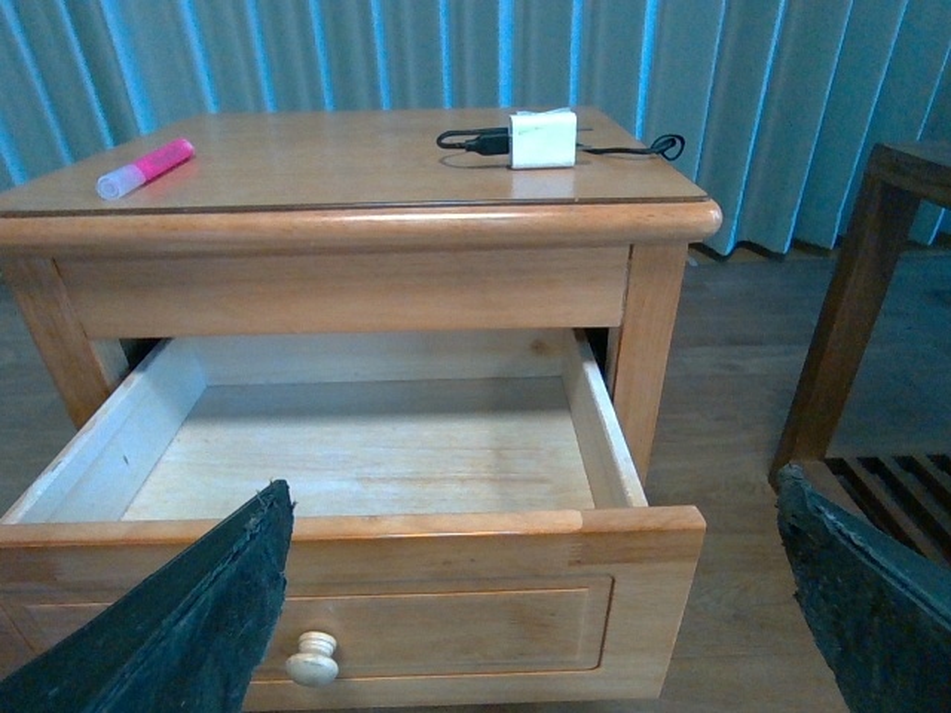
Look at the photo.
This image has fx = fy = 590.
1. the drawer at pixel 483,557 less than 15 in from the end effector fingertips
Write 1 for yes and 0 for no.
1
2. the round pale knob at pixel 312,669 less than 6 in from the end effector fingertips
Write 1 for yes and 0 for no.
0
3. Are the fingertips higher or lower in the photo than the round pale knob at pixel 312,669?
higher
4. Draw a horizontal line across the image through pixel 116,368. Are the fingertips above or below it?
below
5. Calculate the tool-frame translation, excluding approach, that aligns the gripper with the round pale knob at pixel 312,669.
left: 3.3 in, then down: 7.2 in
